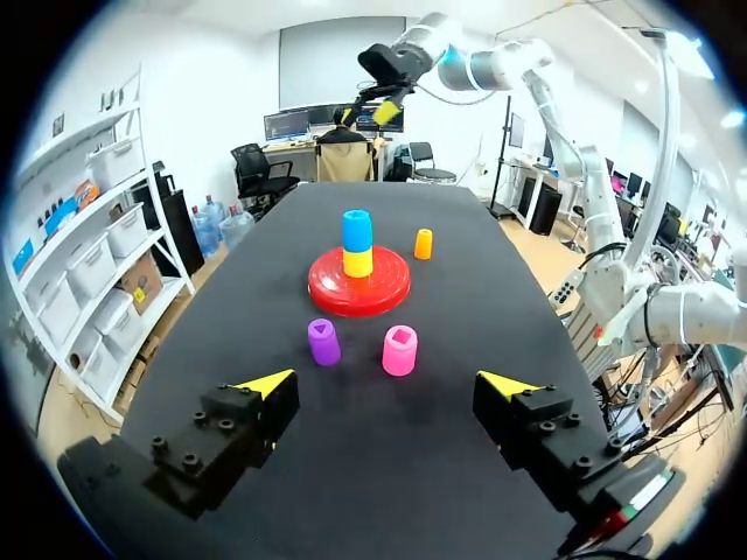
How wide is the pink cylinder, so I know how far to open the claw?
3.8 cm
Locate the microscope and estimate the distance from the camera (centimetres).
No microscope in view, so I can't say.
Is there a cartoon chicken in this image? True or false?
false
